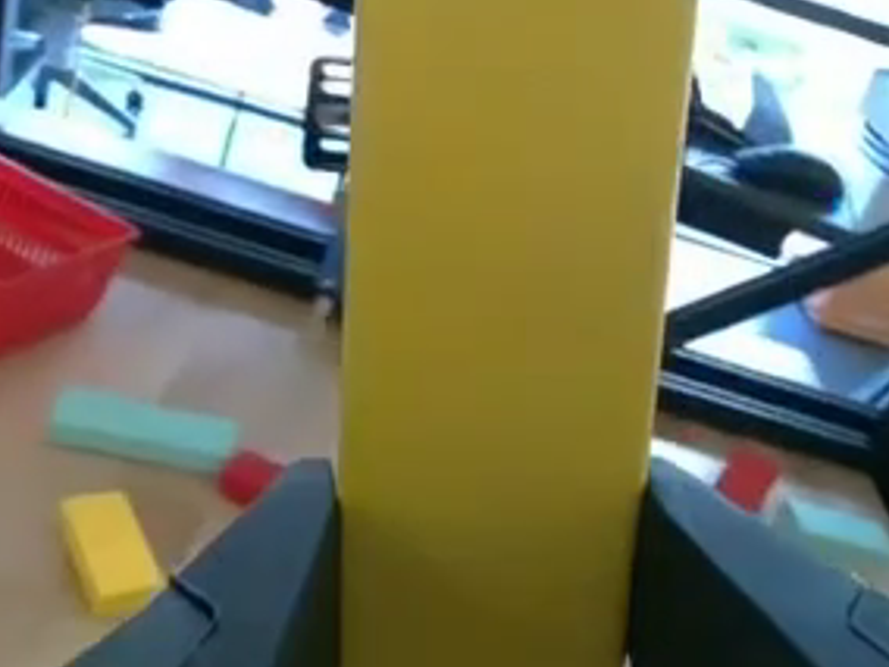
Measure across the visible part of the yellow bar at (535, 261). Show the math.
True span ≈ 2.8 cm
Edge pixels: (350, 249), (668, 271)
Span in the image = √((668 - 350)² + (271 - 249)²) = 319 px
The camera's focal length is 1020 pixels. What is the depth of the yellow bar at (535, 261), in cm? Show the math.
Distance = focal length · true span / span in the image = 1020 · 2.8 / 319 = 9.0 cm
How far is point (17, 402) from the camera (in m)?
0.531
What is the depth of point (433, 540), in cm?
9.6
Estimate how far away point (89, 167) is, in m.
0.754
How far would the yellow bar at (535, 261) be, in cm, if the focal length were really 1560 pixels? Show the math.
Distance = focal length · true span / span in the image = 1560 · 2.8 / 319 = 13.7 cm
